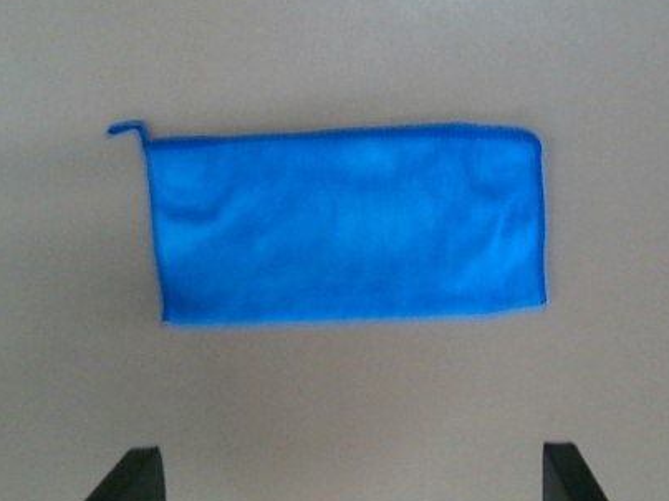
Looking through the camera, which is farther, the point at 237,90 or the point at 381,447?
the point at 381,447

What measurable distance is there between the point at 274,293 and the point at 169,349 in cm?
9.8

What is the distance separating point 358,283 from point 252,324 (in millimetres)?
91

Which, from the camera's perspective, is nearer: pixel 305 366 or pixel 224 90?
pixel 224 90

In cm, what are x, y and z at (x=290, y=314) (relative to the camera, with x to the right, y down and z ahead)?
(-3.3, 5.0, 51.0)

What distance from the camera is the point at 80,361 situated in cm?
53.5

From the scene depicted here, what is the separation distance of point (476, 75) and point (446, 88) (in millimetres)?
23

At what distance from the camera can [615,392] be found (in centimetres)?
51.2

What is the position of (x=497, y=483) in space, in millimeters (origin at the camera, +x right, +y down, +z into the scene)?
(140, 199, 544)

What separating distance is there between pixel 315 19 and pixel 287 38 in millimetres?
24

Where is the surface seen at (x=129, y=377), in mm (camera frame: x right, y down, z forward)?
(-163, 102, 537)

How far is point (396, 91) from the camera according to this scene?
0.458 metres

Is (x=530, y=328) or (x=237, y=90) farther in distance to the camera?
(x=530, y=328)

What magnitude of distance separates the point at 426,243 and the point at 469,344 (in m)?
0.092

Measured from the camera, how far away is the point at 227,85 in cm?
46.3

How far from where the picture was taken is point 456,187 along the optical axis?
471mm

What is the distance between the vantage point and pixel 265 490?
22.03 inches

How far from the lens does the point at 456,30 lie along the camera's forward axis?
44.1cm

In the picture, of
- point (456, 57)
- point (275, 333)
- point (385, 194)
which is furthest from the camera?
point (275, 333)

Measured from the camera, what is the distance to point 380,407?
530mm

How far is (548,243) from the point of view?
479mm

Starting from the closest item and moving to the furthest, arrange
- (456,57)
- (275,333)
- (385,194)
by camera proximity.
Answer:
(456,57), (385,194), (275,333)

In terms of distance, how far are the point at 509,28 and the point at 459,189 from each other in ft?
0.394
